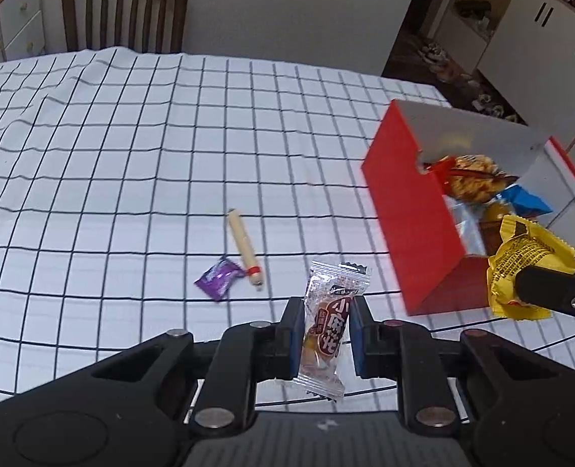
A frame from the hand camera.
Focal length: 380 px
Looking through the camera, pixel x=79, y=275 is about 31 cm away.
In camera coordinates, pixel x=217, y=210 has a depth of 38 cm.
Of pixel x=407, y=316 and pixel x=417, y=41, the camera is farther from pixel x=417, y=41.
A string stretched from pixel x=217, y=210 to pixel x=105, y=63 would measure 33 cm.
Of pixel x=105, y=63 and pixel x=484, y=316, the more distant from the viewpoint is pixel x=105, y=63.
